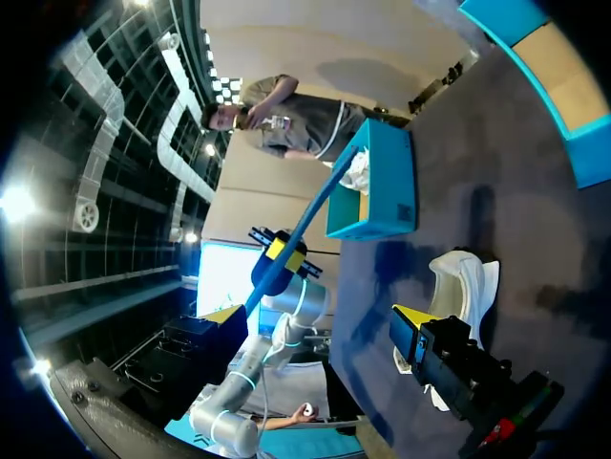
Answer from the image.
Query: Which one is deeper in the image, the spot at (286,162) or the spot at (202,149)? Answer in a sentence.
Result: The spot at (202,149) is more distant.
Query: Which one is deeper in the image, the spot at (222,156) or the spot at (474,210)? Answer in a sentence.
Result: The spot at (222,156) is more distant.
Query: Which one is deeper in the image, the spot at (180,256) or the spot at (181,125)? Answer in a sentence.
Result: The spot at (180,256) is more distant.
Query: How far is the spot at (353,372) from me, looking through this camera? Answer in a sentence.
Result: The camera is 2.2 feet from the spot at (353,372).
